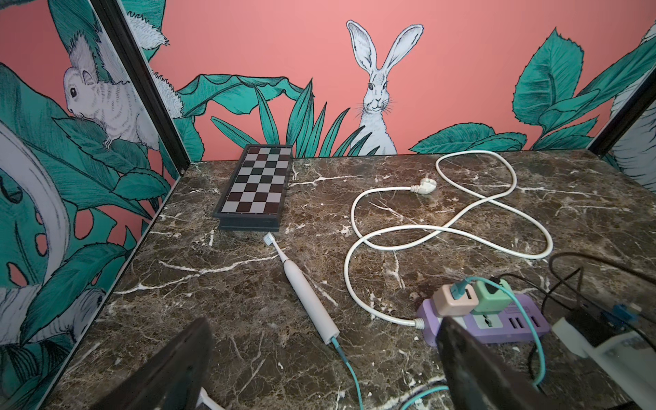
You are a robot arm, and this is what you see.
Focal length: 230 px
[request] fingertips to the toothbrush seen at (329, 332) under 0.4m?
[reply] yes
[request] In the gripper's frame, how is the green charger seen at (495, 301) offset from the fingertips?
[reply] right 0.216m, down 0.147m, forward 0.139m
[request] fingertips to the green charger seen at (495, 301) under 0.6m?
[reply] yes
